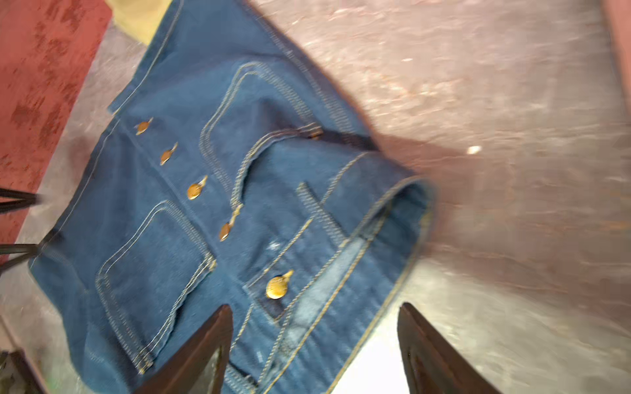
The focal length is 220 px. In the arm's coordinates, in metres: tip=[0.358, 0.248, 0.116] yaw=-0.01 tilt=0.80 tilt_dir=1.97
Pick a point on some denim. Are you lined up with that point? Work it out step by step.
Denim: pixel (134, 268)
Where the gripper would land, going straight down: (356, 289)
Gap right in the image ≈ -0.273 m
Gap up in the image ≈ 0.007 m
Image right, in the arm's axes = (cos(yaw), sin(yaw)) = (cos(-0.01), sin(-0.01)) = (1.000, -0.010)
Image up, in the arm's axes = (-sin(yaw), cos(yaw)) = (0.010, 1.000)
Move = gap right * image right + gap up * image up = -0.273 * (1.000, -0.010) + 0.007 * (0.010, 1.000) = (-0.273, 0.010) m
Goal = tip + move = (0.358, 0.248) + (-0.273, 0.010) = (0.085, 0.258) m
Length of the move = sqrt((-0.273)^2 + 0.010^2) = 0.273 m
Lined up (within 0.02 m)? 0.273 >= 0.02, so no
